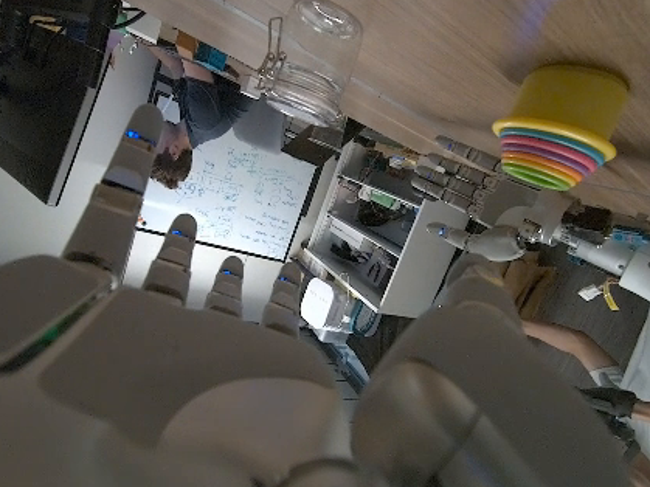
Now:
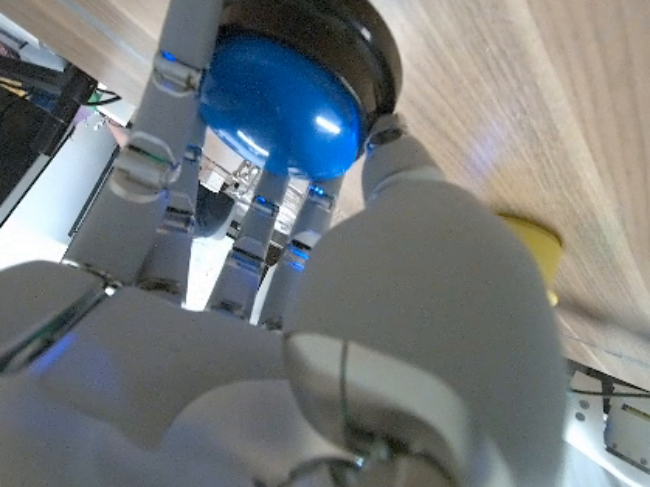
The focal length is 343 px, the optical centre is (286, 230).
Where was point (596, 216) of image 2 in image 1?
out of view
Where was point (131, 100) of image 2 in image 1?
[154, 14]
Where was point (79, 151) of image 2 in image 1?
[121, 78]
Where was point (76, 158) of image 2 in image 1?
[120, 86]
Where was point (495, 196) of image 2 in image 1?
[544, 41]
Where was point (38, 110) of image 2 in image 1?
[74, 43]
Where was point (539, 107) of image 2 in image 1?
out of view
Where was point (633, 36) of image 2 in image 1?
out of view
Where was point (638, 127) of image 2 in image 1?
out of view
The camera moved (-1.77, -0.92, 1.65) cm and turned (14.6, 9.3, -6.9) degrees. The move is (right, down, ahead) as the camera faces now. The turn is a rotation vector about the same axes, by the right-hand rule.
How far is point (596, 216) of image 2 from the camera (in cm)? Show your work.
In image 1: out of view, so can't triangulate
Depth ≈ 23.2 cm
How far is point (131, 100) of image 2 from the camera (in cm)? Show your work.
In image 1: (154, 14)
Lens distortion: small, but non-square pixels can throw off triangulation
Depth ≈ 58.6 cm
